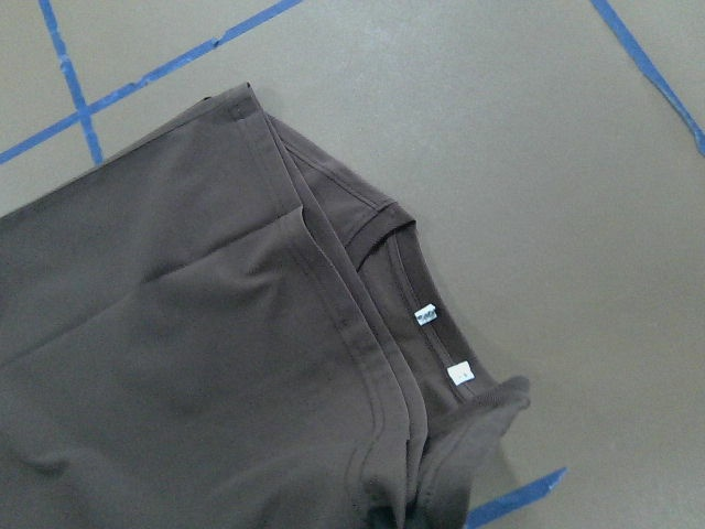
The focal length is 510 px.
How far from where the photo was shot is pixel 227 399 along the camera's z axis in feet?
1.14

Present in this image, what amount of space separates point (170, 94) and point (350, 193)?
0.582 ft

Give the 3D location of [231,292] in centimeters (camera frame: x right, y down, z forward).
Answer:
(-8.7, 2.1, 36.4)

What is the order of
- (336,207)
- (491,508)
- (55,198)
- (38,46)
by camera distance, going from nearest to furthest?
(491,508) < (336,207) < (55,198) < (38,46)

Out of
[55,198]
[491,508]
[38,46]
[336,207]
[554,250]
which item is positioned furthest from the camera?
[38,46]

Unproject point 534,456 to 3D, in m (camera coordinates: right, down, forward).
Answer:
(0.110, 0.118, 0.309)

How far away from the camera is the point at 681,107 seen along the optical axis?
0.34 m

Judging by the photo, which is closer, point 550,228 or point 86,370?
point 550,228

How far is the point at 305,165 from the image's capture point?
14.84 inches

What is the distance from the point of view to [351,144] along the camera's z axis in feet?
1.23

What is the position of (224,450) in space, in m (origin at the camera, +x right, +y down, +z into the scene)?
(-0.087, 0.125, 0.341)

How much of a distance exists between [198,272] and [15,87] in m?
0.25

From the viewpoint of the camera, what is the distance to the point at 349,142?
0.38 m

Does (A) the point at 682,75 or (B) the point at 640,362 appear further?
(A) the point at 682,75

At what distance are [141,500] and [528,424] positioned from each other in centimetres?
25.9

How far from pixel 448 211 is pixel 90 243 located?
27.2cm

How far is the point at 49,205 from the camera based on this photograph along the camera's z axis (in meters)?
0.41

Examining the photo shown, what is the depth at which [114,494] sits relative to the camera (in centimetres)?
34.7

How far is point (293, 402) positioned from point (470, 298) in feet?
0.45

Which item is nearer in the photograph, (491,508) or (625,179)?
(491,508)

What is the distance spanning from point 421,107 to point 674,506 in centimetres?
29.9

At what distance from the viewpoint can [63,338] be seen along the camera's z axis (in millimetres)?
378

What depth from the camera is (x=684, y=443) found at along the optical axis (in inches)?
11.70
